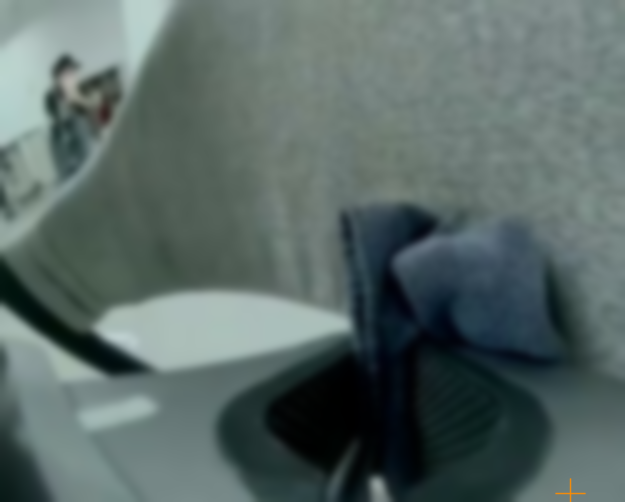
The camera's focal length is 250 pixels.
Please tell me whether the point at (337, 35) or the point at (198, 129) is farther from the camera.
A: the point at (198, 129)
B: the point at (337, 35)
A

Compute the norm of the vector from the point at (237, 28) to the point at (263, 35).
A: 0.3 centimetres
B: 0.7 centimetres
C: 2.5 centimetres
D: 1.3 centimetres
C

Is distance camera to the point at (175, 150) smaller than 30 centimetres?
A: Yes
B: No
A

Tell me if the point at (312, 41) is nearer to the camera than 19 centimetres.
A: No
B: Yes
B

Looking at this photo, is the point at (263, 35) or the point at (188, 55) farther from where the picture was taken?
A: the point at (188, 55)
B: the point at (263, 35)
A

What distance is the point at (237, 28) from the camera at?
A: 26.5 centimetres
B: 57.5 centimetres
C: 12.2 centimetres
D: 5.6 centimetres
C

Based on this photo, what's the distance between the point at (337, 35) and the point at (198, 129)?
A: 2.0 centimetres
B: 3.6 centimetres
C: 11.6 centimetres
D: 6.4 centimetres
C

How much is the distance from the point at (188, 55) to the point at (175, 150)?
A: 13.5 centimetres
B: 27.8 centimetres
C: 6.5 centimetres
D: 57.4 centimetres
C

